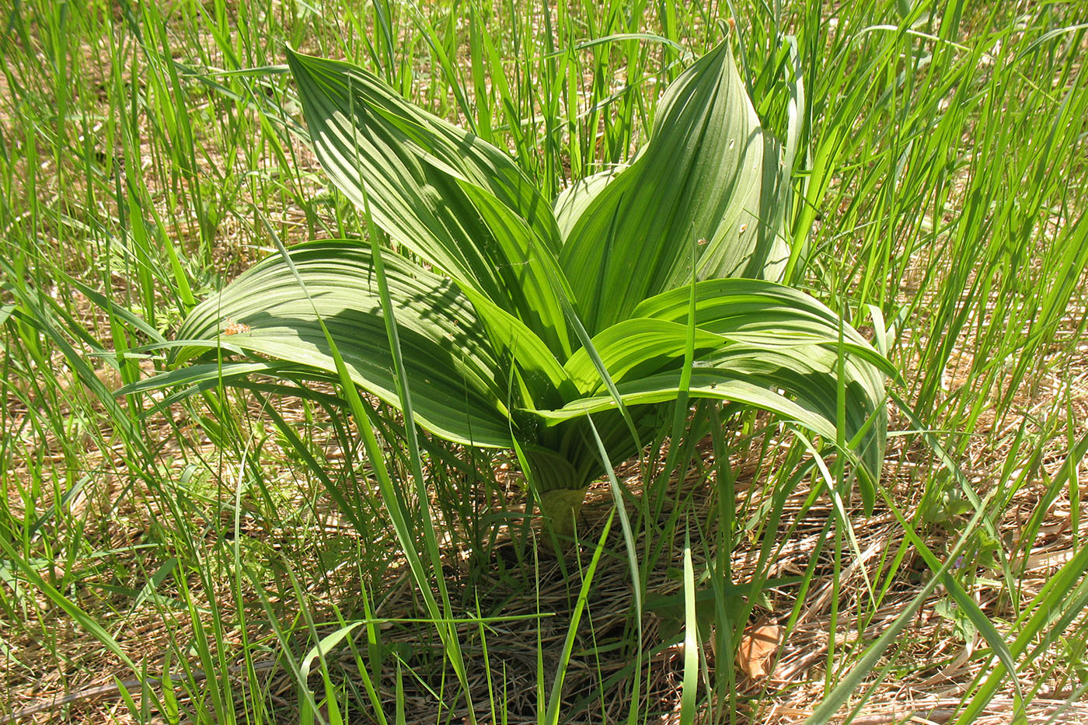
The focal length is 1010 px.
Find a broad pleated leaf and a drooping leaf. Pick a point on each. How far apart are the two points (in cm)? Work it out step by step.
Broad pleated leaf: at (772, 393), depth ≈ 62.3 cm
Drooping leaf: at (361, 333), depth ≈ 68.4 cm
Difference in the image plane ≈ 26.8 cm
Depth difference = 68.4 − 62.3 = 6.1 cm
Total distance = √(difference in the image plane² + depth difference²) = √(26.8² + 6.1²) = 27.5 cm
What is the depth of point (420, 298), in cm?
73.4
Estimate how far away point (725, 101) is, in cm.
74.1
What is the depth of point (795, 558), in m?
0.787
